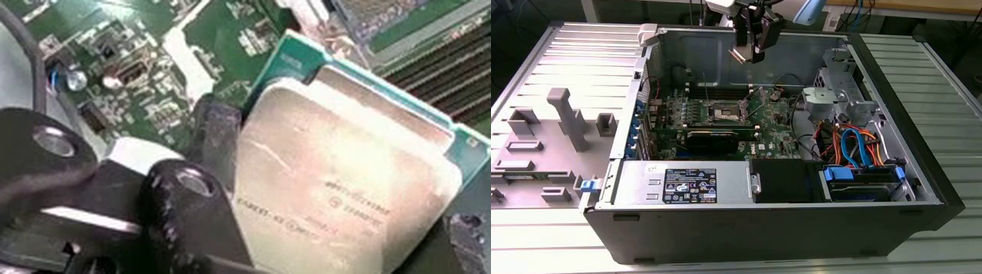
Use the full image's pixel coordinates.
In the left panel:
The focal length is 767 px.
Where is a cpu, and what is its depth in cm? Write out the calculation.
Location: (347, 211)
Endpoints: (238, 132), (424, 235)
Span in pixels = sqrt((424 - 238)^2 + (235 - 132)^2) = 213 px
Physical span: about 4.2 cm
Depth = focal length * physical span / span in pixels = 767 * 4.2 / 213 = 15.1 cm
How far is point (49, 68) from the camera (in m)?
0.309
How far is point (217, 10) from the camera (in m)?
0.296
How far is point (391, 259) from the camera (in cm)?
15.5
